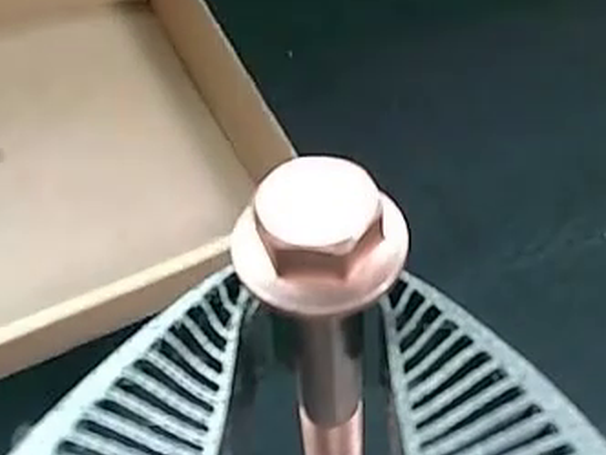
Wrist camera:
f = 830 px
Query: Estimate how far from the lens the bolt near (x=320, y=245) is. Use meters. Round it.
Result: Somewhere near 0.11 meters.
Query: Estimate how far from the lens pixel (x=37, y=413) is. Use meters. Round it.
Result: Somewhere near 0.30 meters.
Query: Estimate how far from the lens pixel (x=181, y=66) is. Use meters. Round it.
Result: Somewhere near 0.38 meters.
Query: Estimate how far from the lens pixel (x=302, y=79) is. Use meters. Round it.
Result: Somewhere near 0.41 meters.
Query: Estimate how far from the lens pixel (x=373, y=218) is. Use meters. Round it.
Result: Somewhere near 0.11 meters.
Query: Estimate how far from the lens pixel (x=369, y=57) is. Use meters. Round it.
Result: Somewhere near 0.44 meters.
